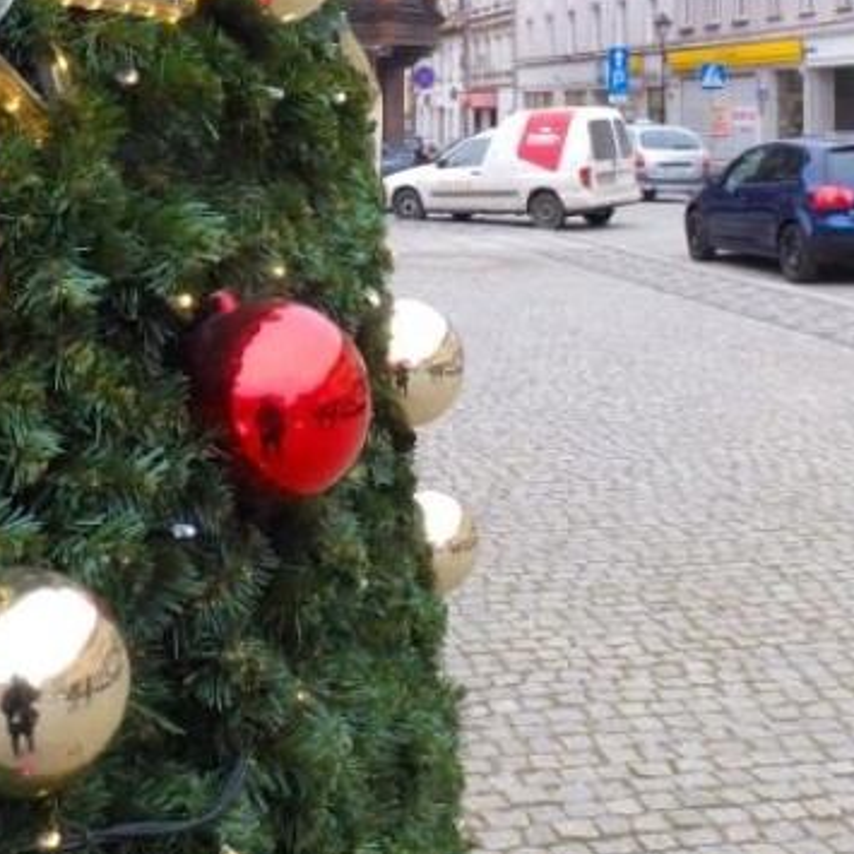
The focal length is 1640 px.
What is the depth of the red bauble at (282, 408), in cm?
164.6
